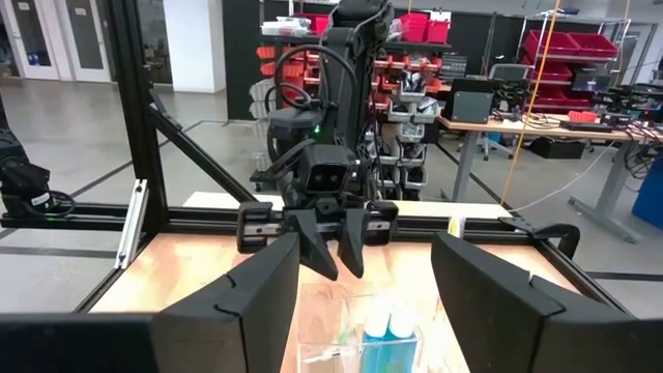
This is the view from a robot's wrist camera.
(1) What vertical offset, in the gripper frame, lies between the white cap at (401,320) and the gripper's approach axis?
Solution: down by 18.6 cm
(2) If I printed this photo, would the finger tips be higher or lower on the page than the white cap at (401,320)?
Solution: higher
